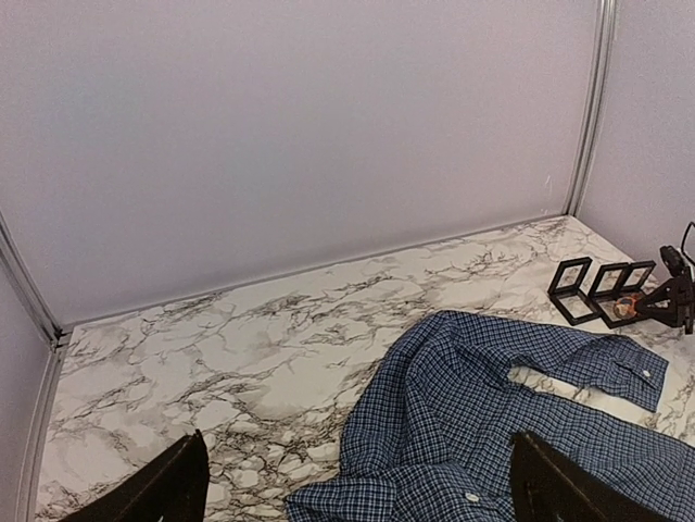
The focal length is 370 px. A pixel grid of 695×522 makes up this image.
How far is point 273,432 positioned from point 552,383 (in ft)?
1.177

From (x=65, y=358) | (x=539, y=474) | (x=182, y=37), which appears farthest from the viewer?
(x=65, y=358)

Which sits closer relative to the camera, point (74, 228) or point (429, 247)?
point (74, 228)

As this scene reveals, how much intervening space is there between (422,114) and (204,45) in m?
0.366

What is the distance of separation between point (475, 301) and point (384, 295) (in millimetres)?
145

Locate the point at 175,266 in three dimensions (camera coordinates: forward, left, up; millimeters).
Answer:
(576, 306, 2)

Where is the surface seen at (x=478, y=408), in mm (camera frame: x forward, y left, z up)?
(399, -147, -167)

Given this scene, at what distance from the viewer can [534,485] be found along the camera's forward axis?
7.5 centimetres

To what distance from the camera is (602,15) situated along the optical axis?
544 mm

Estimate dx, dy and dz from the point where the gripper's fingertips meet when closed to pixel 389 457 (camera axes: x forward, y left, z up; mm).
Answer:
(245, -34, -139)

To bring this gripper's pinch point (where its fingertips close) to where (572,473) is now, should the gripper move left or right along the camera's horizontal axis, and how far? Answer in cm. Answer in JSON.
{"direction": "right", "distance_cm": 4.8}

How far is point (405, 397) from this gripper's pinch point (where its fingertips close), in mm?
310

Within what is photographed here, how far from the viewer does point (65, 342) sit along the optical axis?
50.6cm

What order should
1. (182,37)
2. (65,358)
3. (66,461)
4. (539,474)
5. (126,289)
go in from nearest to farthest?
(539,474) < (66,461) < (182,37) < (65,358) < (126,289)

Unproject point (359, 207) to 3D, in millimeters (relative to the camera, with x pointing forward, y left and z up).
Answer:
(639, -9, 107)

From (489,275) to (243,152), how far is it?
0.454 metres

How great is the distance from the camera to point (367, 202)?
639 mm

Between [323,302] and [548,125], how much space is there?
602mm

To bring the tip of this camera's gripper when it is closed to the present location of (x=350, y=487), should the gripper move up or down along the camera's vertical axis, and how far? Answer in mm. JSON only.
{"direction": "down", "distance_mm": 145}

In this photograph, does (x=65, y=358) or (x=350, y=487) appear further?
(x=65, y=358)

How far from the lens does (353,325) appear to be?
527 mm

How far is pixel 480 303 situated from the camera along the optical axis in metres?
0.555

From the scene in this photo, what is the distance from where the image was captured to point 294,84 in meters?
0.487

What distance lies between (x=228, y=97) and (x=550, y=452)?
0.536m

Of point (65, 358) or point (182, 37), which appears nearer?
point (182, 37)

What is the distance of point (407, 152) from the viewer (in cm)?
61.1

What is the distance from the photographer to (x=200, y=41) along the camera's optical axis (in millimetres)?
405
